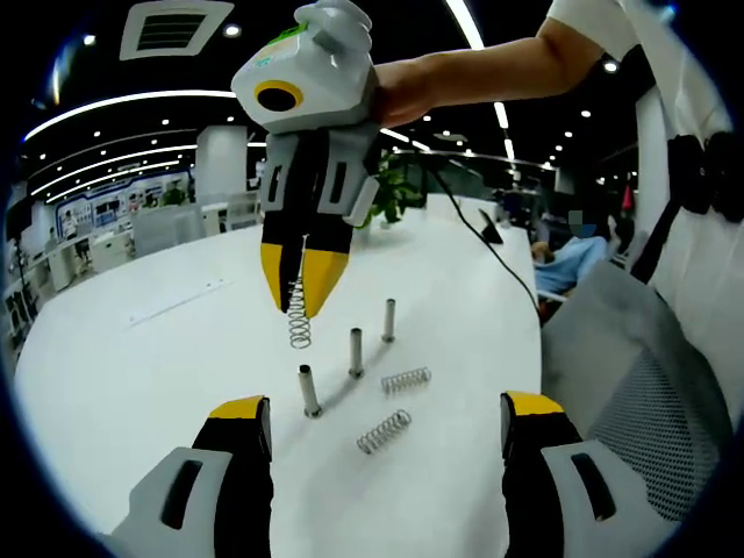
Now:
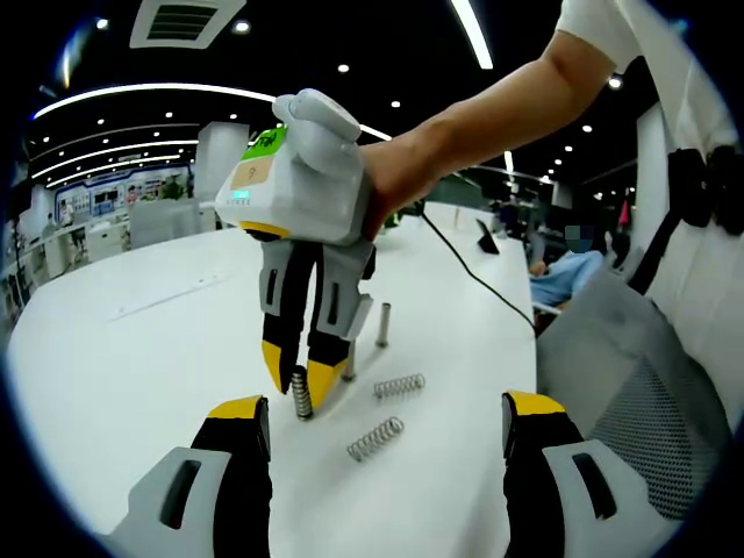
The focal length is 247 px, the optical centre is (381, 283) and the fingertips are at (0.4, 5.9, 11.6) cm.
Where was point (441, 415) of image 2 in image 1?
[447, 408]
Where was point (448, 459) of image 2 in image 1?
[453, 451]
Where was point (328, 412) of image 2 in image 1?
[336, 408]
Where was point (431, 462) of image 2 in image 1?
[438, 453]
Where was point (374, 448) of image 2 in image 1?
[382, 440]
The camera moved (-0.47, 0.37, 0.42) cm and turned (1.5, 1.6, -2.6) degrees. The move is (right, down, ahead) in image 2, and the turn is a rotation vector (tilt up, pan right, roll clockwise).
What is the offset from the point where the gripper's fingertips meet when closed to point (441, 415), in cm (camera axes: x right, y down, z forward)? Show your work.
Same point in image 1: (447, 408)
Lens distortion: too large to triangulate
Depth by eye ≈ 21.4 cm
Right of the camera ≈ 5.9 cm
Down from the camera ≈ 13.0 cm
Offset = (right, down, depth) - fingertips = (5.9, 13.0, 21.4) - (0.4, 5.9, 11.6) = (5.5, 7.1, 9.8) cm
Between the fingers? no
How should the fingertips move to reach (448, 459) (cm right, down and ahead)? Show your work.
Same point in image 1: (453, 451)
Lens distortion: too large to triangulate
Depth by eye ≈ 16.5 cm
Right of the camera ≈ 5.7 cm
Down from the camera ≈ 14.9 cm
Offset = (right, down, depth) - fingertips = (5.7, 14.9, 16.5) - (0.4, 5.9, 11.6) = (5.3, 9.0, 4.9) cm
Between the fingers? no
